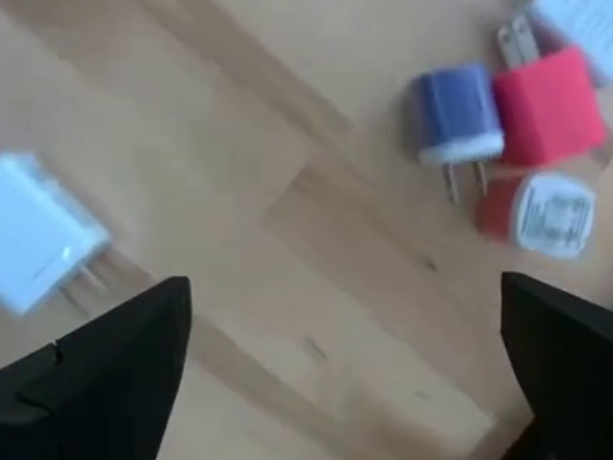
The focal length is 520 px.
From the hand's current position, the red charger near (545, 94) is to the right.
In the gripper's own frame, the red charger near (545, 94)'s up/down displacement from the approach line is 3.0 cm up.
The left-right offset of the white charger near (15, 227) with respect to the end effector is 11.0 cm left.
